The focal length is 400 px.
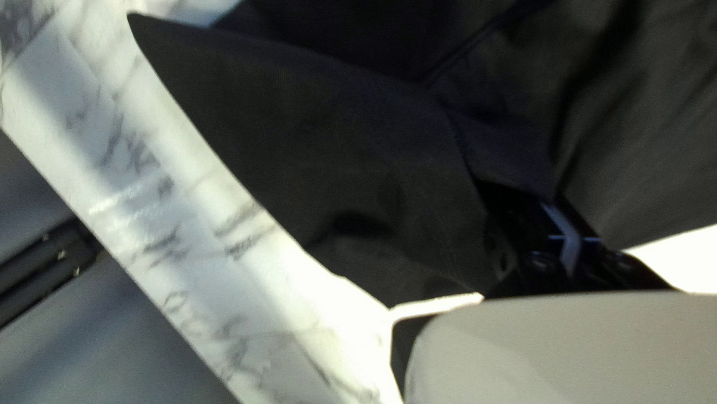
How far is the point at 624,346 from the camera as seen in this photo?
72 millimetres

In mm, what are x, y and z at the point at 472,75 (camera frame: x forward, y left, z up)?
(190, -52, 64)

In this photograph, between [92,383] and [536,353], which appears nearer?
[536,353]

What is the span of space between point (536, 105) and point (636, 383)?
0.486ft

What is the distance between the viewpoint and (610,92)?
173 millimetres

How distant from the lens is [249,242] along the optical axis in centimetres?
33.3

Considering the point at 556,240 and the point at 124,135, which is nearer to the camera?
the point at 556,240

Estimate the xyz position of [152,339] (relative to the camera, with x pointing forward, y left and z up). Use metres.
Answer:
(0.459, 0.233, -0.141)

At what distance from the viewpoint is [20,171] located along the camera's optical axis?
0.390m

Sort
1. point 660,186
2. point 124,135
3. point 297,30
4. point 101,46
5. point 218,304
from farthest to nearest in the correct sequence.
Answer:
point 218,304
point 124,135
point 101,46
point 297,30
point 660,186

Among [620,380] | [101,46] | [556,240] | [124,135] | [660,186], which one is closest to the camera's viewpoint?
[620,380]

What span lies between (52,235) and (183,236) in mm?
148

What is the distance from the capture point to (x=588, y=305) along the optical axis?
81 mm

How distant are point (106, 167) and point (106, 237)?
3.66 inches

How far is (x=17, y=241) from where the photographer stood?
0.378 metres

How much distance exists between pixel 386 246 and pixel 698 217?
157 millimetres

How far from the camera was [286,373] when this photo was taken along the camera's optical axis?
1.397 feet

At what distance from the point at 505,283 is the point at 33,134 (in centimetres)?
41.7

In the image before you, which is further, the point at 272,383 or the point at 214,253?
the point at 272,383

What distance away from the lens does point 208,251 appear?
361mm

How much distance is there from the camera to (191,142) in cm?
29.6

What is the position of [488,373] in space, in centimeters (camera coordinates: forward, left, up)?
(7.0, -2.2, -2.7)

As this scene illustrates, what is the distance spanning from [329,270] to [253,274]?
0.092 metres
